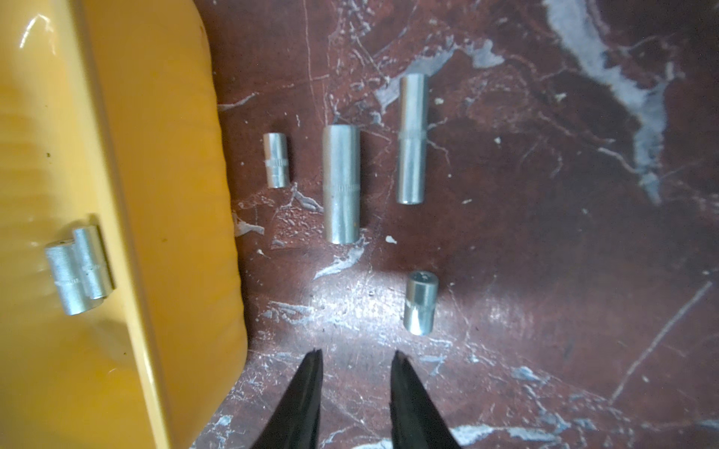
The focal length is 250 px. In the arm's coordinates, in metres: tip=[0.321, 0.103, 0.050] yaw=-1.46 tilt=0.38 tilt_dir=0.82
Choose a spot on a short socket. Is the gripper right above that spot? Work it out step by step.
Short socket: at (275, 141)
Going straight down, the gripper lands at: (374, 309)
Gap right in the image ≈ -0.047 m
Gap up in the image ≈ 0.080 m
Image right, in the arm's axes = (cos(yaw), sin(yaw)) = (cos(-1.46), sin(-1.46)) = (0.111, -0.994)
Image up, in the arm's axes = (-sin(yaw), cos(yaw)) = (0.994, 0.111)
Move = gap right * image right + gap up * image up = -0.047 * (0.111, -0.994) + 0.080 * (0.994, 0.111) = (0.074, 0.056) m
Goal = tip + move = (0.321, 0.103) + (0.074, 0.056) = (0.395, 0.159) m
Distance to move = sqrt(0.074^2 + 0.056^2) = 0.093 m
Lined up (within 0.02 m)? 0.093 >= 0.02, so no
